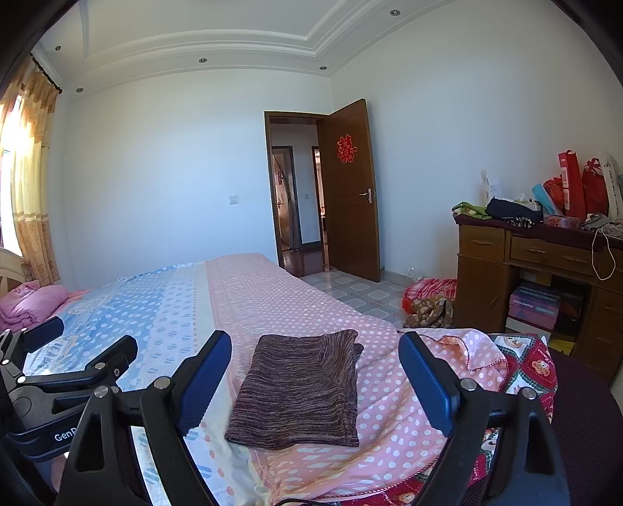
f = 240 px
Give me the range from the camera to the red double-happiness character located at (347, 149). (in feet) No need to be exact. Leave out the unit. 8
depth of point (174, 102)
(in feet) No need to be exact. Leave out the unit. 6
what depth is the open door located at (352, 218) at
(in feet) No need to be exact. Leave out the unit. 9
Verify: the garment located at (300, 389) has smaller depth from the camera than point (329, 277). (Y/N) Y.
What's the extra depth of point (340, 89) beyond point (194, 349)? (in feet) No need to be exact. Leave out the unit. 6
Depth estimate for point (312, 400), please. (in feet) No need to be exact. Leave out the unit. 1
